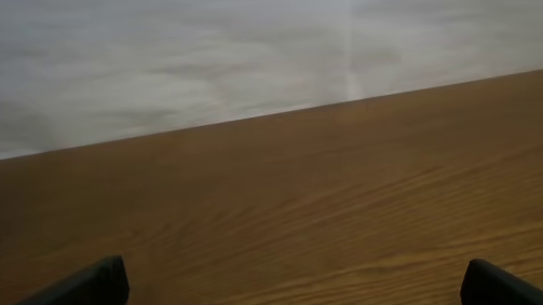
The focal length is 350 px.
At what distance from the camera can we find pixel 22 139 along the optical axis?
0.60 metres

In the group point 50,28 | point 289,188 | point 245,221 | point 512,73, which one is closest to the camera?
point 245,221

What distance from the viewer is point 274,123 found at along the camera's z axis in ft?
2.03

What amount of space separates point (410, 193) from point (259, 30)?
1.181 feet

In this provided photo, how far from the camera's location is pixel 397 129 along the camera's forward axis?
1.793 ft

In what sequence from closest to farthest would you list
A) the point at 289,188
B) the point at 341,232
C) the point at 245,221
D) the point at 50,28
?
the point at 341,232 < the point at 245,221 < the point at 289,188 < the point at 50,28

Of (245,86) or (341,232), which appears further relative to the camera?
(245,86)

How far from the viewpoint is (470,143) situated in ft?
1.59

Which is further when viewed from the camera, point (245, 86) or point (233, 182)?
point (245, 86)

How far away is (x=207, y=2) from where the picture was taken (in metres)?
0.55

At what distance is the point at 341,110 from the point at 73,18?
45.1 cm

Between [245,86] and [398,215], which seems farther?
[245,86]

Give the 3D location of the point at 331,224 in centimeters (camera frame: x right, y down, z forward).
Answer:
(6.5, 7.8, 37.2)

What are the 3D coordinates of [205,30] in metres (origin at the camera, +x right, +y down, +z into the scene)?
(-0.105, -0.197, 0.571)

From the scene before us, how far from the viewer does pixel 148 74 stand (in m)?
0.59

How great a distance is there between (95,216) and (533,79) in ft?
2.65

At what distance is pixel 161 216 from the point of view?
421 millimetres

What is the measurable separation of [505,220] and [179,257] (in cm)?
33.5

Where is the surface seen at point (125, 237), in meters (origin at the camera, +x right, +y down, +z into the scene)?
(-0.159, 0.094, 0.393)

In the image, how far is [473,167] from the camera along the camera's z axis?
0.43 metres

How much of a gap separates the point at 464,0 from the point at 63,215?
72.6cm

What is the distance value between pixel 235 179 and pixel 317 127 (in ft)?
0.60

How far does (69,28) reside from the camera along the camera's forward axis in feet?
1.76
